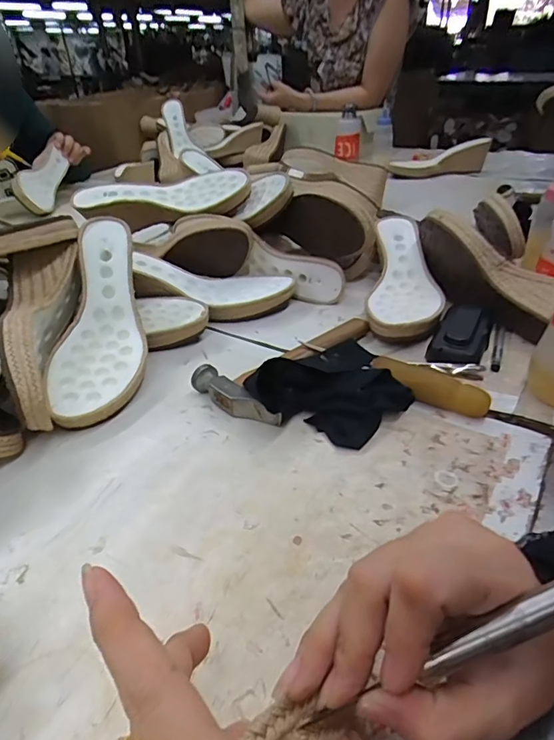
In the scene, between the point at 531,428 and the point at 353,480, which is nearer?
the point at 353,480

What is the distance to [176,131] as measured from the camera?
118.3 centimetres

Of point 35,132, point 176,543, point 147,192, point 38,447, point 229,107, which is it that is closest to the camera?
point 176,543

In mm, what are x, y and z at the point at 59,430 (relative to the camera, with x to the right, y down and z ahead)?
(-184, 51, 401)

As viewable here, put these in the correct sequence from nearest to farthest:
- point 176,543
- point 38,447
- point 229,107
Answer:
1. point 176,543
2. point 38,447
3. point 229,107

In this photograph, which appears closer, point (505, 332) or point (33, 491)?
point (33, 491)

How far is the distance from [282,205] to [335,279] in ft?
0.39

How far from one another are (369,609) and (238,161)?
125.1 cm

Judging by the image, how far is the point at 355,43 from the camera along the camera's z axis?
1.23 metres

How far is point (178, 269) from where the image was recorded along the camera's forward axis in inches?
23.38

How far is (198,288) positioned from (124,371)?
0.597ft

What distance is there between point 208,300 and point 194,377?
15.6 centimetres

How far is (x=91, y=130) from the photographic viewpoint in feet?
4.78

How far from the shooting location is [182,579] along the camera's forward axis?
0.937 ft

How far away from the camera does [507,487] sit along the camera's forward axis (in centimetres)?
34.1

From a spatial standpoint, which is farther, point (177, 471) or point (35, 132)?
point (35, 132)

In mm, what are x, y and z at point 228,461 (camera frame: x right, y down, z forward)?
(-38, 71, 369)

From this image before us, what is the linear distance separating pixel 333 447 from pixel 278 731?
0.22 meters

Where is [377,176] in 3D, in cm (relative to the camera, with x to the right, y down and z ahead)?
(18.6, -35.7, 87.1)

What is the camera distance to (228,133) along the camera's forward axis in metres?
1.25

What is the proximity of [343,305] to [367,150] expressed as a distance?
88.9 centimetres

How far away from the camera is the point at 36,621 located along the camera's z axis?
0.874 ft

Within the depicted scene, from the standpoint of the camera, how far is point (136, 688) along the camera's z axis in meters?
0.13
